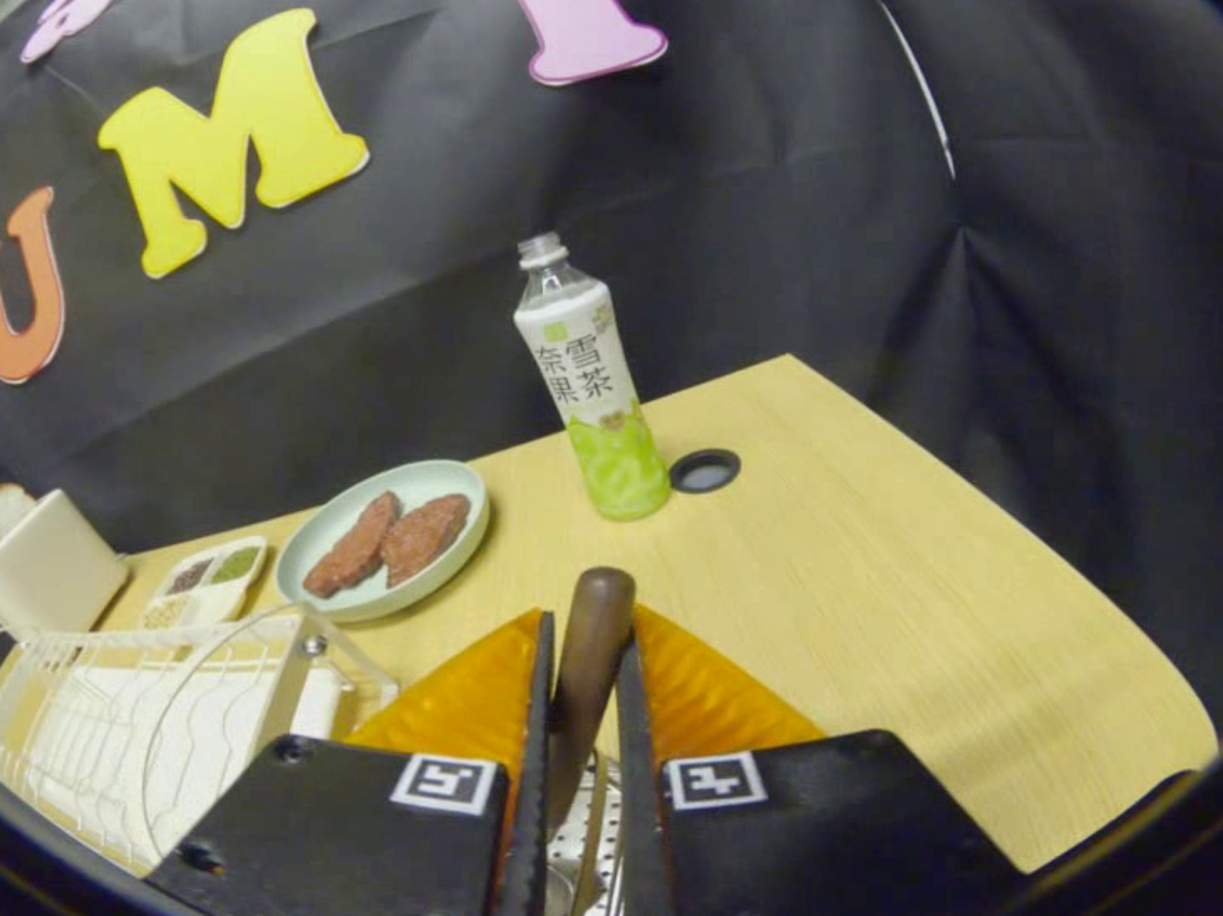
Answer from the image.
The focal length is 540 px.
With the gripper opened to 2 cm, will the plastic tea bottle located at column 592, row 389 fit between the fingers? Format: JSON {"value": false}
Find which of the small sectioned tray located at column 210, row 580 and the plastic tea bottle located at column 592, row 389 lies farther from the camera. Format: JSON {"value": "small sectioned tray"}
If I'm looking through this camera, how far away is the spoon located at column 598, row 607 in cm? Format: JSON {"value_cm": 12.2}
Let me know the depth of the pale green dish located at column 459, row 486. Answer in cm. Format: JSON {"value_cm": 46.1}
